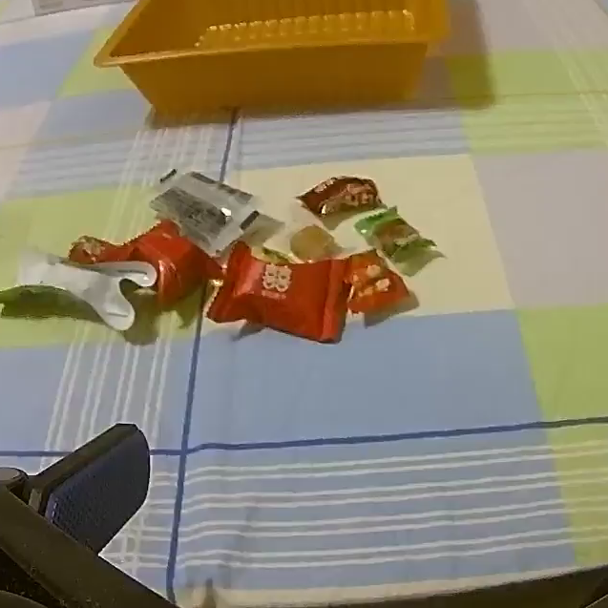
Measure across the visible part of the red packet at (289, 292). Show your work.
True span ~ 6.6 cm
Edges: (223, 281), (346, 303)
Apparent span = sqrt((346 - 223)**2 + (303 - 281)**2) = 125 px
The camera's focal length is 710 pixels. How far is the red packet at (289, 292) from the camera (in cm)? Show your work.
Distance from the camera = focal length * true span / apparent span = 710 * 6.6 / 125 = 37.5 cm
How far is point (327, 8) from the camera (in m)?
0.660
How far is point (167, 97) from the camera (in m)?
0.546
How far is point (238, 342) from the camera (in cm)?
37.8
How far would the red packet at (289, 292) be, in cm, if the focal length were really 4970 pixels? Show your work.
Distance from the camera = focal length * true span / apparent span = 4970 * 6.6 / 125 = 262.4 cm
